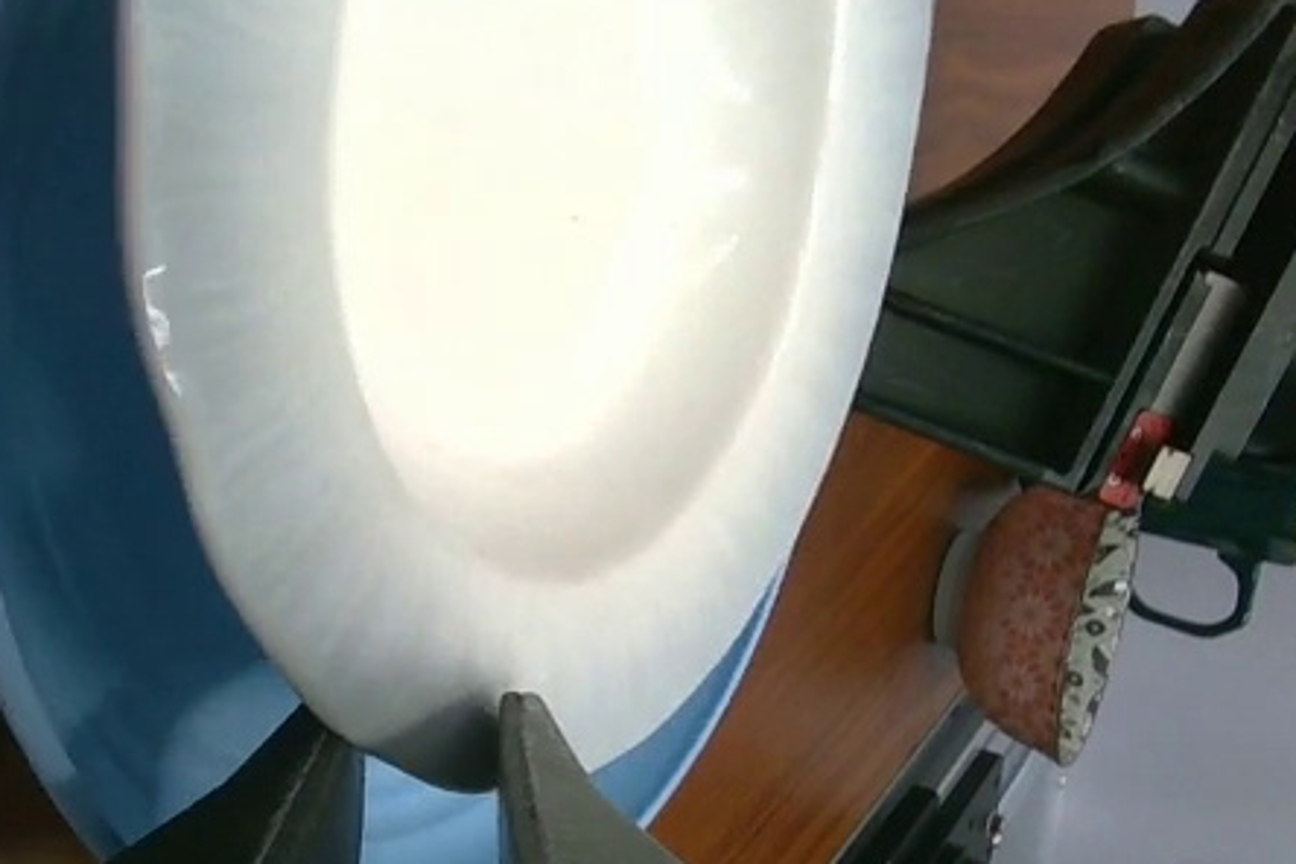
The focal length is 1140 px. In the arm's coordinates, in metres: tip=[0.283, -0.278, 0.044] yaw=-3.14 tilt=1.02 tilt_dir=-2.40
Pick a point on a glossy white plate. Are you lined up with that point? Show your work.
Glossy white plate: at (521, 112)
Spot straight below the gripper: (428, 717)
Offset right in the image: about 0.028 m
Offset up in the image: about 0.078 m
Image right, in the arm's axes = (cos(yaw), sin(yaw)) = (cos(-3.14), sin(-3.14)) = (-1.000, -0.002)
Image up, in the arm's axes = (-sin(yaw), cos(yaw)) = (0.002, -1.000)
Move = offset right * image right + offset up * image up = 0.028 * (-1.000, -0.002) + 0.078 * (0.002, -1.000) = (-0.028, -0.078) m
Target = tip + move = (0.283, -0.278) + (-0.028, -0.078) = (0.255, -0.356) m
Length of the move = sqrt((-0.028)^2 + (-0.078)^2) = 0.083 m
Lined up (within 0.02 m)? 0.083 >= 0.02, so no
